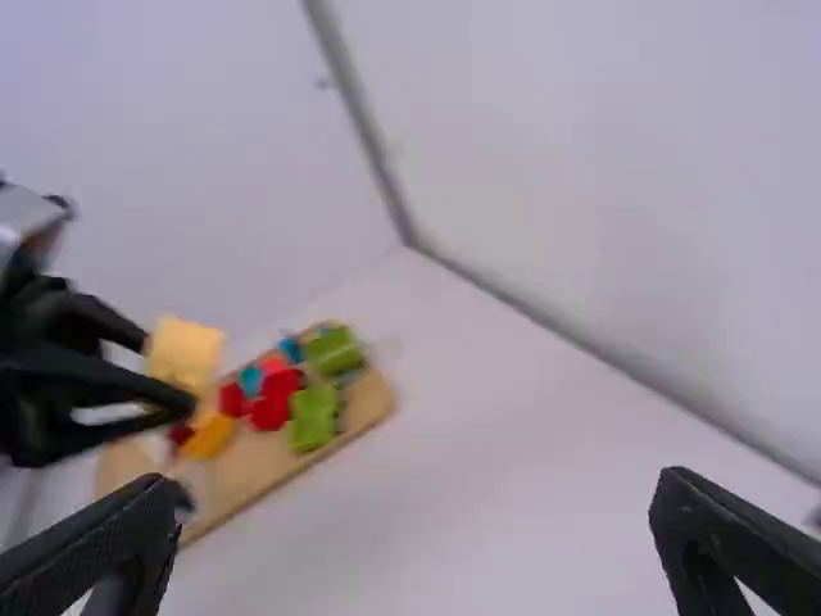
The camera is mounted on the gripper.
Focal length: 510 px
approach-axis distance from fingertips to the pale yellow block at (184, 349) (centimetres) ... 15
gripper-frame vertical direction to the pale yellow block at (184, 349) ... down
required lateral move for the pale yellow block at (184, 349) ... left
